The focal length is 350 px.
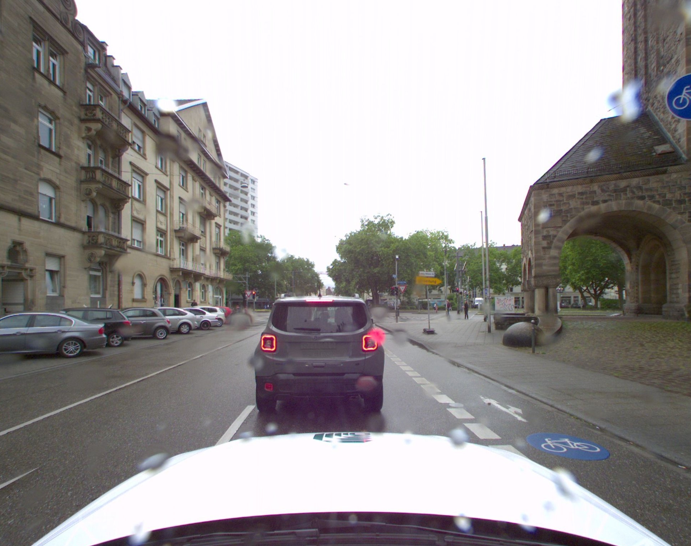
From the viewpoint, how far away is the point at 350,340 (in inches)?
177

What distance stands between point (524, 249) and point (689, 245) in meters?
7.48

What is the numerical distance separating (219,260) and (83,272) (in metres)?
24.6

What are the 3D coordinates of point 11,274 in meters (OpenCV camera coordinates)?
(-15.87, 0.10, 16.08)

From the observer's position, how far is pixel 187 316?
19.4m

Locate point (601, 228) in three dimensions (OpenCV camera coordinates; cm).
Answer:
(1420, -235, 2003)

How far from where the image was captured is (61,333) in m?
10.3

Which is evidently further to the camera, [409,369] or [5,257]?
[5,257]

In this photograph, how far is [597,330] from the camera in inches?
497

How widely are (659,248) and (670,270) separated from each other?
8.01 ft

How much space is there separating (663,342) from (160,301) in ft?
103

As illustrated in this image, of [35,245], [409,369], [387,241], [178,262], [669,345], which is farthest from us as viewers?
[387,241]

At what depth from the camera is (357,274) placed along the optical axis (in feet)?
234

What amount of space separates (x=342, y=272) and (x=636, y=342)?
65.7 metres

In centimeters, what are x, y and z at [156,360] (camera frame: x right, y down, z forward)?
(-561, 258, 990)

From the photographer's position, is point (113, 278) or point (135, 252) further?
point (135, 252)

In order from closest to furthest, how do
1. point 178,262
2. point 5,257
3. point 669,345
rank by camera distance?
1. point 669,345
2. point 5,257
3. point 178,262

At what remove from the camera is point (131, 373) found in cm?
794

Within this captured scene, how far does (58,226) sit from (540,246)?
24085 mm

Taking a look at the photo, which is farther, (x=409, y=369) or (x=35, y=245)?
(x=35, y=245)

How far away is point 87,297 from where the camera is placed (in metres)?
19.8

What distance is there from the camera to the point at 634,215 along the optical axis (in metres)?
16.0

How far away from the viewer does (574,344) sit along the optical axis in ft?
34.9
